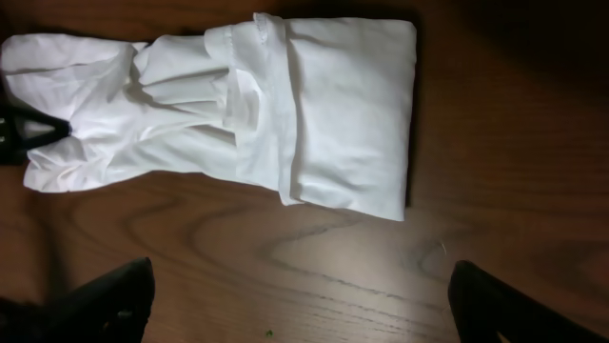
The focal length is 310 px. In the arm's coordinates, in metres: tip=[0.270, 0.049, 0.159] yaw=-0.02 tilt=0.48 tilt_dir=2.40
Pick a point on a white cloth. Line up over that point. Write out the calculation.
White cloth: at (265, 103)
Where the gripper would land: (376, 192)
Gap right in the picture ≈ -0.091 m
Gap up in the picture ≈ 0.070 m
Picture right, in the arm's axes = (cos(yaw), sin(yaw)) = (cos(-0.02), sin(-0.02)) = (1.000, -0.020)
Picture up, in the arm's axes = (-sin(yaw), cos(yaw)) = (0.020, 1.000)
Move = gap right * picture right + gap up * picture up = -0.091 * (1.000, -0.020) + 0.070 * (0.020, 1.000) = (-0.090, 0.072) m
New position = tip + move = (0.270, 0.049) + (-0.090, 0.072) = (0.180, 0.121) m
Distance to move = sqrt((-0.090)^2 + 0.072^2) = 0.115 m
Lined up before the move (within 0.02 m)? 0.115 >= 0.02, so no
